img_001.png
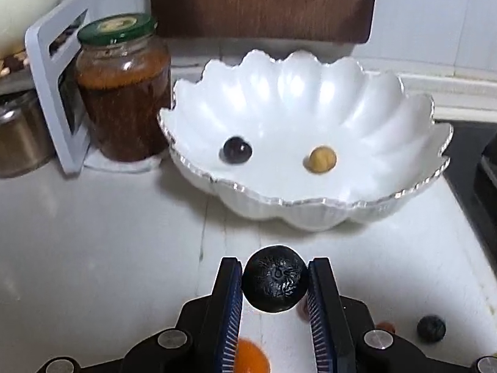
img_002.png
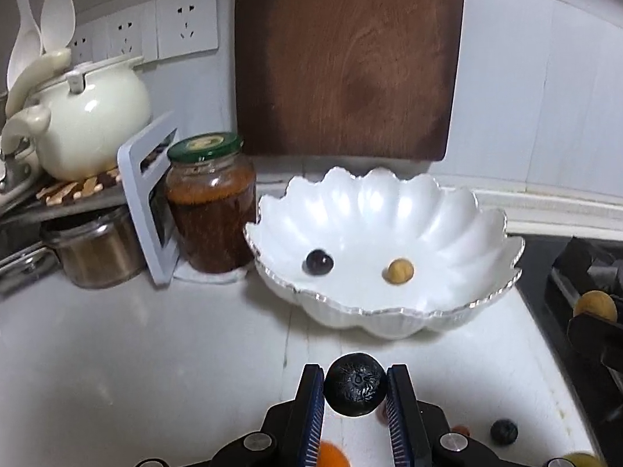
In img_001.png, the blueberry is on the right.
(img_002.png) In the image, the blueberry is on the right.
